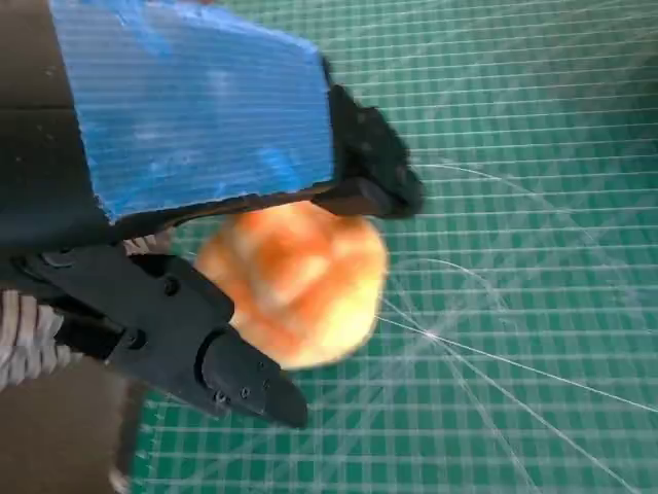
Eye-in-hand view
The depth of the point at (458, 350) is 6.5 in.
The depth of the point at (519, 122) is 8.1 in.
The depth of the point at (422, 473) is 5.8 in.
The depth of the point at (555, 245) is 7.0 in.
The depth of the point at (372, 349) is 6.6 in.
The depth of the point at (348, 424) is 6.2 in.
